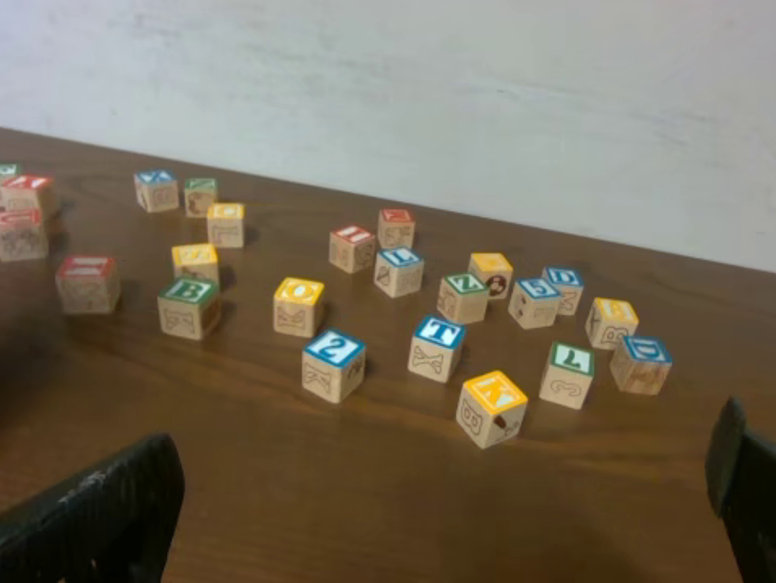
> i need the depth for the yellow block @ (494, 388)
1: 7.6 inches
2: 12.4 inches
2
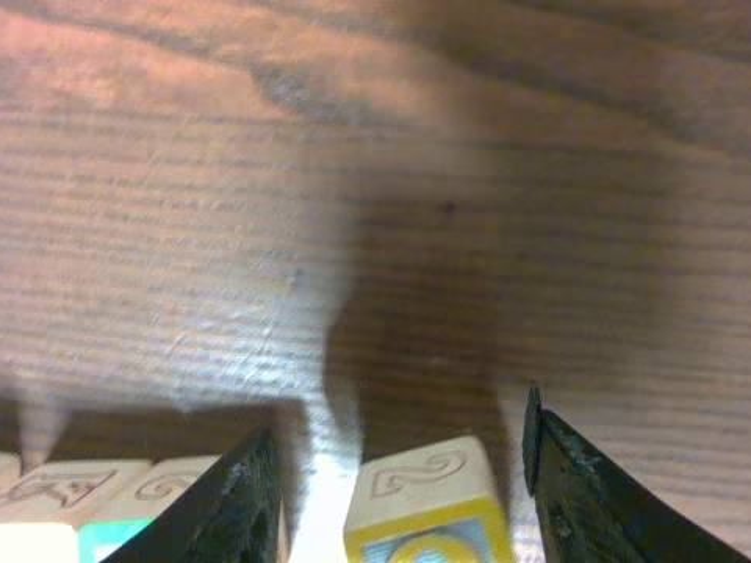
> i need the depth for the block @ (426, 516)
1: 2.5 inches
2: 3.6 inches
2
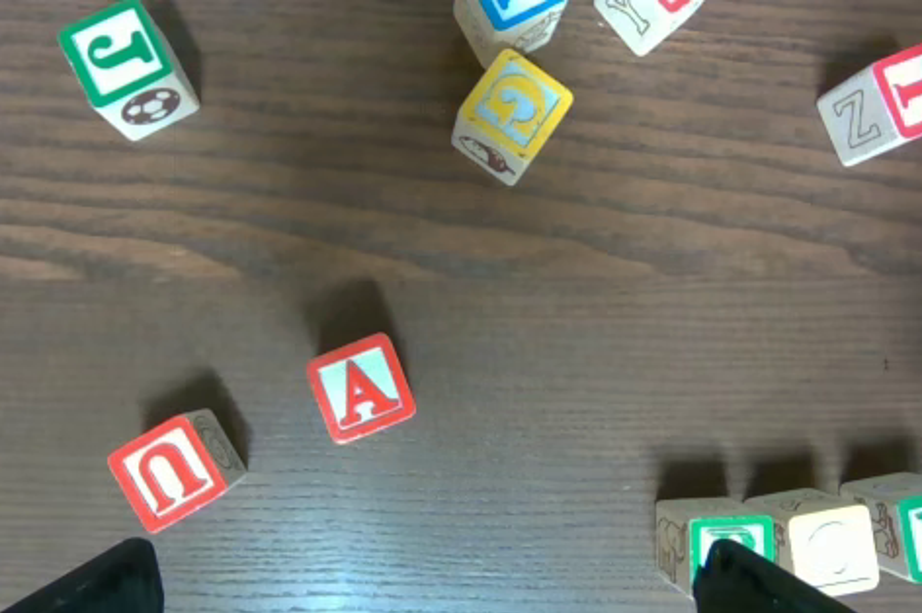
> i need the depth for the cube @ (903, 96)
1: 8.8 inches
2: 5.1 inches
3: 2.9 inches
1
